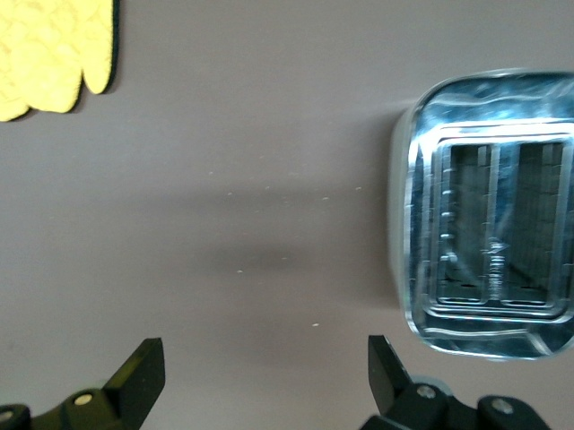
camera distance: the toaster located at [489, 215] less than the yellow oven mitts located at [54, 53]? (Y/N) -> Y
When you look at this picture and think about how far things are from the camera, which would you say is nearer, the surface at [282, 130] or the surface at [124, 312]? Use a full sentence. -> Between the surface at [282, 130] and the surface at [124, 312], the one more in the foreground is the surface at [282, 130].
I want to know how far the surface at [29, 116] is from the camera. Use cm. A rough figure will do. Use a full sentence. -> The z-distance from the camera to the surface at [29, 116] is 56 centimetres.
